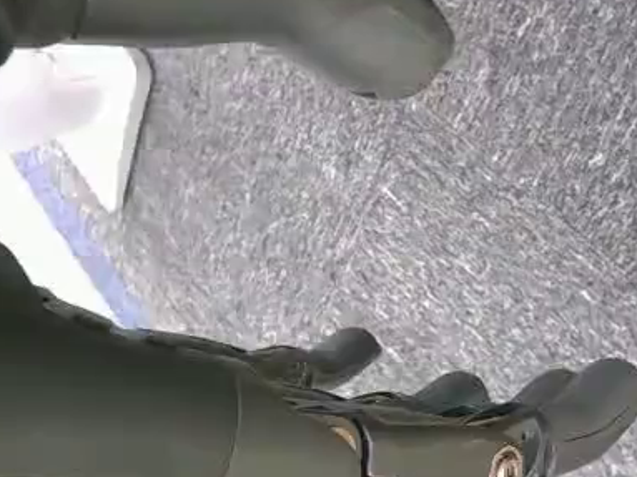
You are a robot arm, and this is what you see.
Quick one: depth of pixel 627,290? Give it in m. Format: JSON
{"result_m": 0.69}

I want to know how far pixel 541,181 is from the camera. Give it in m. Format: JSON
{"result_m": 0.75}

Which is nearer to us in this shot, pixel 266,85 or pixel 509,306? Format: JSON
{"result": "pixel 509,306"}

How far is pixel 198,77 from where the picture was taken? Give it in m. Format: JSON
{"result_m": 1.21}

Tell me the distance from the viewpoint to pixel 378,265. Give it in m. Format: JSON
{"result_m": 0.95}

